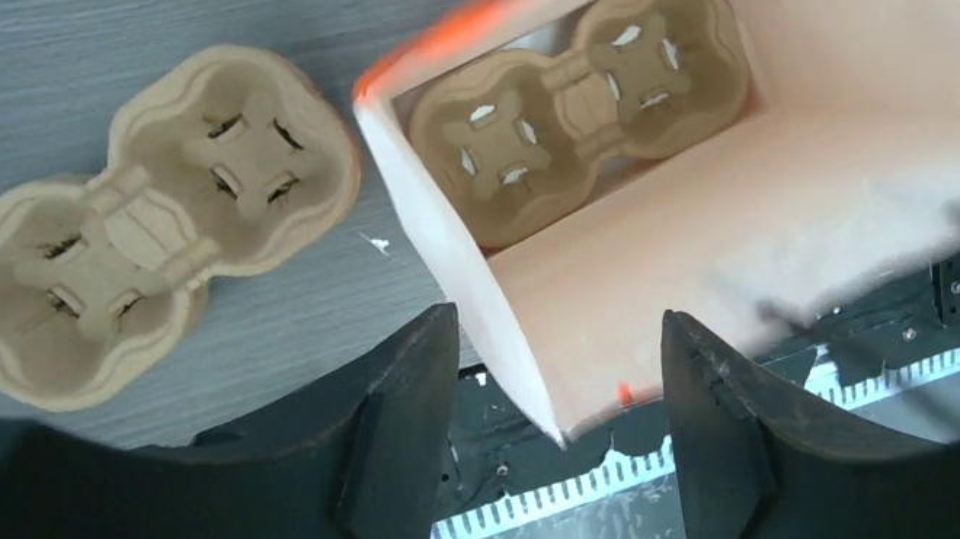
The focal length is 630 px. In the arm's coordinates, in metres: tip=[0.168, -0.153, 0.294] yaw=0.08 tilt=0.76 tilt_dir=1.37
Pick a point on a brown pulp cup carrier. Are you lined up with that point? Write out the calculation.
Brown pulp cup carrier: at (86, 254)
Going straight down, the gripper lands at: (457, 208)
Error right in the image ≈ -0.206 m
Error up in the image ≈ -0.017 m
Image right, in the arm's axes = (cos(yaw), sin(yaw)) = (cos(0.08), sin(0.08)) = (0.997, 0.080)
Image up, in the arm's axes = (-sin(yaw), cos(yaw)) = (-0.080, 0.997)
Move = error right * image right + error up * image up = -0.206 * (0.997, 0.080) + (-0.017) * (-0.080, 0.997) = (-0.204, -0.033) m
New position = tip + move = (0.168, -0.153) + (-0.204, -0.033) = (-0.036, -0.186) m
Length of the move = sqrt((-0.204)^2 + (-0.033)^2) = 0.207 m
Lined up (within 0.02 m)? 0.207 >= 0.02, so no
